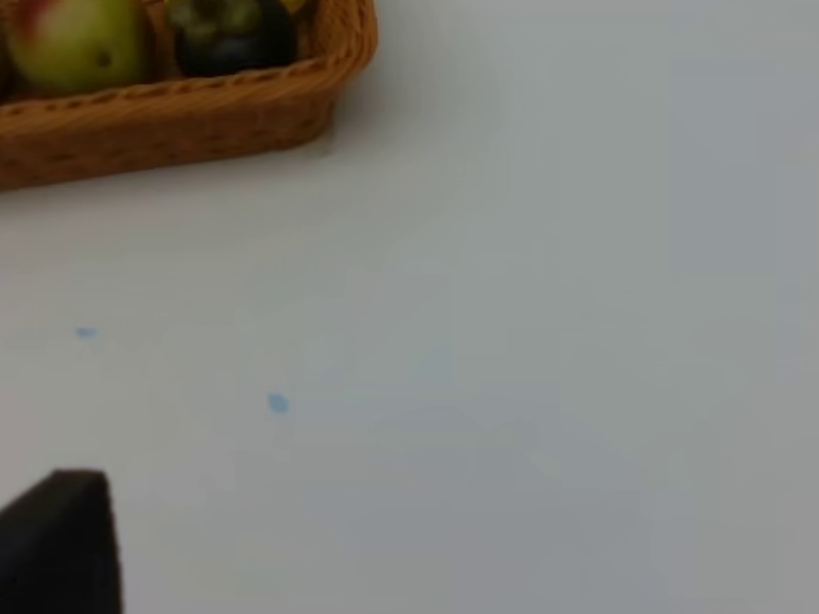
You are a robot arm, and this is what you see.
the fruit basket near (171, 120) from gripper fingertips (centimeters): 42
